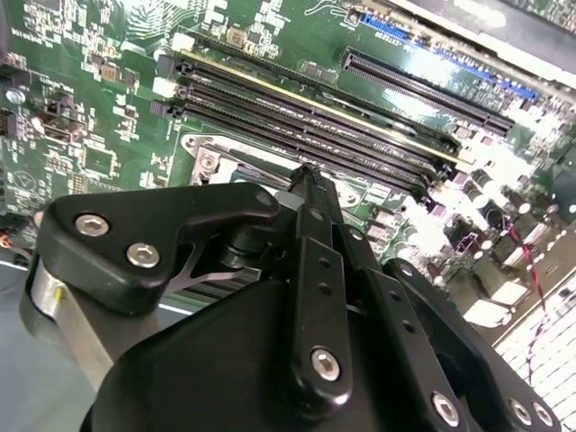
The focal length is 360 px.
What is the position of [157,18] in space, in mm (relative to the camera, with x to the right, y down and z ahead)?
(-58, -88, 159)

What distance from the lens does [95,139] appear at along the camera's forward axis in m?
0.19

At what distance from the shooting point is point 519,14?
0.10 meters

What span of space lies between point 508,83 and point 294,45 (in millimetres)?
105

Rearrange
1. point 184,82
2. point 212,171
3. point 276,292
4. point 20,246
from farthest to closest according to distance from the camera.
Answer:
1. point 20,246
2. point 212,171
3. point 184,82
4. point 276,292

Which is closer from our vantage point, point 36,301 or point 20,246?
point 36,301

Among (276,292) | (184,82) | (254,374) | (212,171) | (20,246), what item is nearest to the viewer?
(254,374)

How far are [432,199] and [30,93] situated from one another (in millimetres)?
215

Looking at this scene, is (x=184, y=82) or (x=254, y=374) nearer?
(x=254, y=374)

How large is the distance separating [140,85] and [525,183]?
0.21 metres

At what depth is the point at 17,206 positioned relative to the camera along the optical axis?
0.705 ft

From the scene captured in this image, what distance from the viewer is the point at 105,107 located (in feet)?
0.60

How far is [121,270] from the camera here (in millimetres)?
68

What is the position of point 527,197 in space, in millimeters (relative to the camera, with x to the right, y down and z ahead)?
(140, -9, 206)

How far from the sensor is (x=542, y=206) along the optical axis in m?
0.20

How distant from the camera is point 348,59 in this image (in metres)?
0.16

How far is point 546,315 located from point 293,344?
0.19 metres

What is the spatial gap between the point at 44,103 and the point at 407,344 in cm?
19.6

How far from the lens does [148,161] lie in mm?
197

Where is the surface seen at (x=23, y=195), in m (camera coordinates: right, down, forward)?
(-0.157, -0.010, 0.211)

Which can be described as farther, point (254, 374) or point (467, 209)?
point (467, 209)

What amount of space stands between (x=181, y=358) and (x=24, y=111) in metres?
0.19

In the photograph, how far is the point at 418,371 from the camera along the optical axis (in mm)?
72
